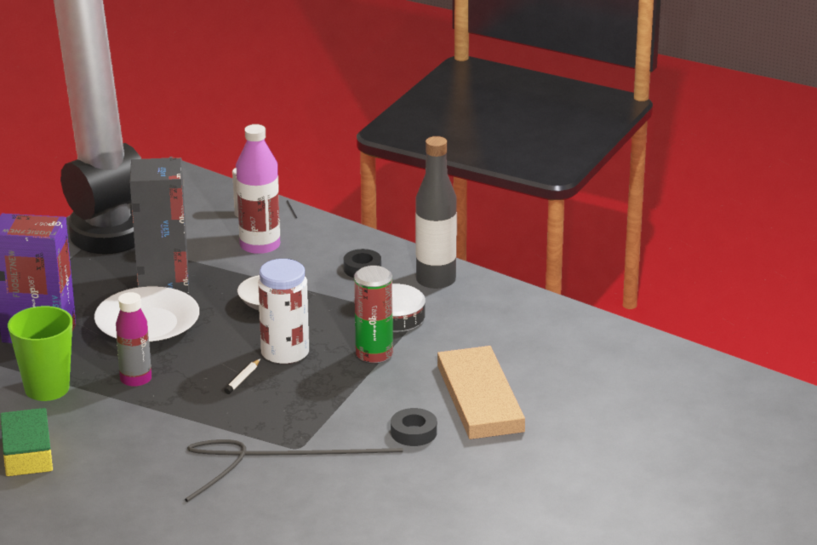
Q: how far away is the box at (481, 392) from the pencil at (241, 377)
Measure in feet. A rough figure will do. Reply in plain English.
A: The segment joining the pencil at (241, 377) and the box at (481, 392) has a length of 1 foot.
Q: how far away is the surface at (615, 25) from the jar at (283, 311)
Measure in feet. A rough figure will do. Reply in plain English.
A: The segment joining the jar at (283, 311) and the surface at (615, 25) has a length of 4 feet.
Q: how far away is the surface at (78, 163) from the surface at (227, 162)
Measure in feet. A rough figure will do. Reply in plain English.
A: The segment joining the surface at (227, 162) and the surface at (78, 163) has a length of 5 feet.
Q: how far away is the surface at (2, 268) from the surface at (57, 203)
Measure in feet. A rough figure will do. Reply in plain English.
A: The segment joining the surface at (57, 203) and the surface at (2, 268) has a length of 6 feet.
Q: how far away is the surface at (124, 243) from the surface at (725, 479)
Measure in feet. A rough figure will do. Reply in plain English.
A: The segment joining the surface at (725, 479) and the surface at (124, 243) has a length of 3 feet.
Q: How far does the pencil at (241, 377) lie from the point of view of this shot (feet)? A rough figure will do. Reply in plain English.
A: Measured from the camera, the pencil at (241, 377) is 10 feet away.
Q: Estimate the camera's range to the surface at (57, 203). Measure in feet. A rough figure will do. Reply in plain English.
A: Seen from the camera, the surface at (57, 203) lies at a depth of 16 feet.
Q: How far is the box at (481, 392) from where the picture was taken (feet)? A rough figure will do. Reply in plain English.
A: The box at (481, 392) appears at a camera distance of 10 feet.
